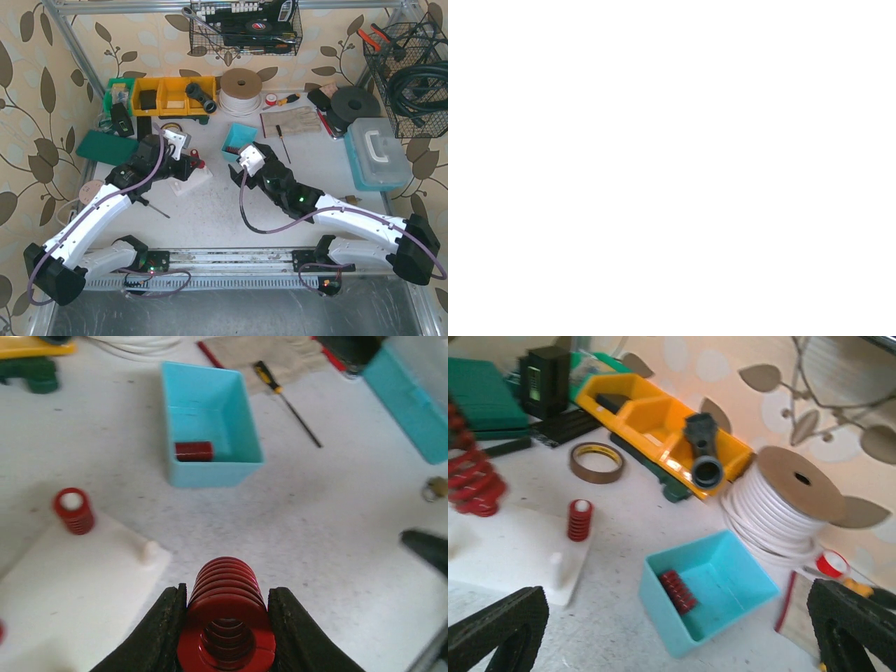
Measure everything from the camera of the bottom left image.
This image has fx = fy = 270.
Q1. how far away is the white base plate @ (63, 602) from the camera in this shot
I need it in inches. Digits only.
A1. 10.2

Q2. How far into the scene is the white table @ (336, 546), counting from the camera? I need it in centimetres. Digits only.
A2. 39.2

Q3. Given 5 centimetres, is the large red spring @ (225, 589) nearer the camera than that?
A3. no

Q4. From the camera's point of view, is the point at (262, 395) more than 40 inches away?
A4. no

